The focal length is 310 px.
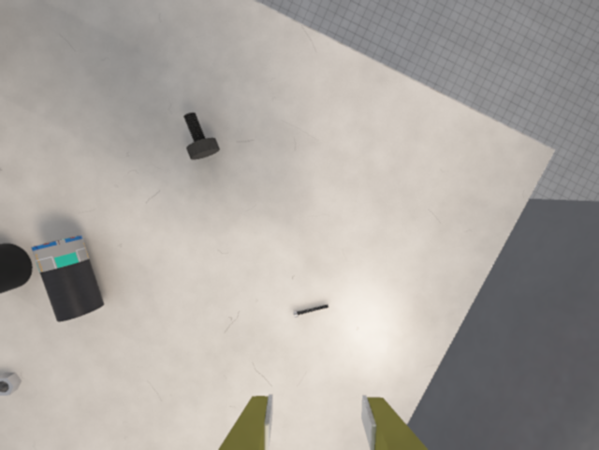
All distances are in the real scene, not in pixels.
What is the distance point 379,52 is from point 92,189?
3.596ft

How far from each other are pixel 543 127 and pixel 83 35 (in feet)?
4.492

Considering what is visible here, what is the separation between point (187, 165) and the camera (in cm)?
25.8

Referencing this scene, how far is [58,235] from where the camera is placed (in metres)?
0.264

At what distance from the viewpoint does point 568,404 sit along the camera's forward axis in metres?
0.291

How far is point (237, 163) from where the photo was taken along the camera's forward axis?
0.847 feet

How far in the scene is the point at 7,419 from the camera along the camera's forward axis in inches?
11.12

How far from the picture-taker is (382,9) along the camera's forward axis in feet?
3.495

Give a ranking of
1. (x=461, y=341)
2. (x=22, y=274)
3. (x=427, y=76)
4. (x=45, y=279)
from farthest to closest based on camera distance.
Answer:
(x=427, y=76), (x=461, y=341), (x=22, y=274), (x=45, y=279)

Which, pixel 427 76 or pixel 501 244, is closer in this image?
pixel 501 244

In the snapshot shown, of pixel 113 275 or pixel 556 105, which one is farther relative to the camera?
pixel 556 105

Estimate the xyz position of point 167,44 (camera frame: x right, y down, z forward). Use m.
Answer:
(-0.105, -0.143, 0.247)

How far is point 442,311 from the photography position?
0.274 meters

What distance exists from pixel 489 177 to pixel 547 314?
20.4 cm

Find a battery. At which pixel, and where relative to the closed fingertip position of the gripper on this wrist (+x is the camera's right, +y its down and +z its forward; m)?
[68, 277], offset (-0.184, -0.040, 0.098)

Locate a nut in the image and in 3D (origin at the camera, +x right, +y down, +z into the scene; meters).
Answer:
[8,383], at (-0.251, 0.137, 0.270)

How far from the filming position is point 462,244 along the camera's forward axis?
26.7 centimetres

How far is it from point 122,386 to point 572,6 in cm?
161.8

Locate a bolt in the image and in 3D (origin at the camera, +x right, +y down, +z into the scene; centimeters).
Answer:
(310,310), at (0.9, 7.4, 26.8)

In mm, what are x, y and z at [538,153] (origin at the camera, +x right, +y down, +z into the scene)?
(199, -59, 259)
